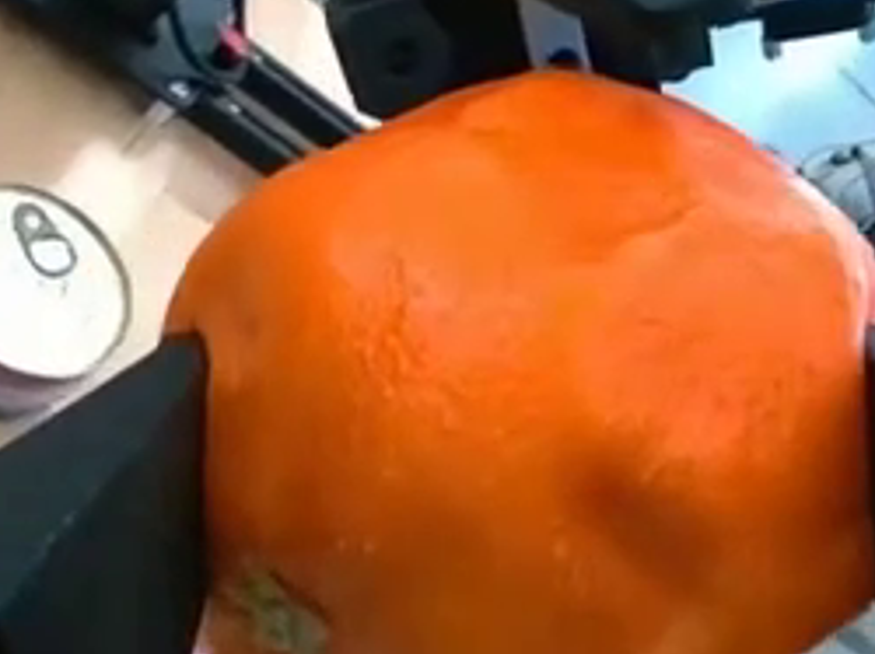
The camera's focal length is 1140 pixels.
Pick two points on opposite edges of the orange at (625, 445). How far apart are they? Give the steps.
Real span ≈ 5.5 cm
Opposite edges: (208, 445), (866, 445)
Span in the image = 866 - 208 = 658 px
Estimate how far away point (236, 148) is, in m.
0.63
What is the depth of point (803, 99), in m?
4.45
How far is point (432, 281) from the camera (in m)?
0.09
